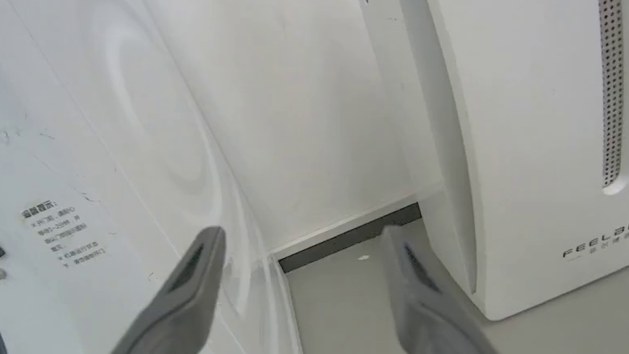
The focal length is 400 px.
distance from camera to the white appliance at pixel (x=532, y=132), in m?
0.457 meters
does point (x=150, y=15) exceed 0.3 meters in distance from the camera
yes
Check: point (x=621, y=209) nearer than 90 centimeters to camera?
yes
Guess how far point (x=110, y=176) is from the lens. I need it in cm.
26.8 centimeters
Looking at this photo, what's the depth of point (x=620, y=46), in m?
0.435 meters
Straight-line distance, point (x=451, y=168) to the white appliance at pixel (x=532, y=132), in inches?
3.9 inches
